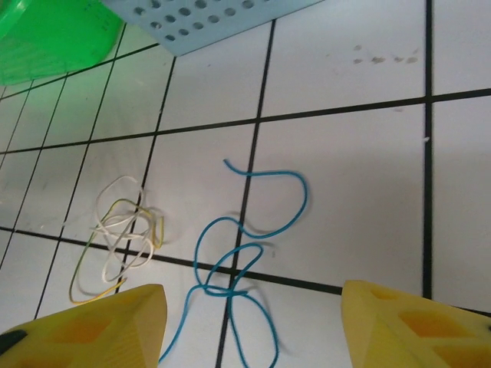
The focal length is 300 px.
[request] Required end-effector translation to the blue basket at pixel [185, 26]?
[reply] 0.049 meters left / 0.080 meters up / 0.196 meters forward
[request] After going 0.4 meters forward, am I still short of the green basket at pixel [50, 37]? Yes or no?
[reply] no
[request] what sideways move puts the gripper in line with the green basket at pixel [50, 37]?
[reply] 0.191 meters left
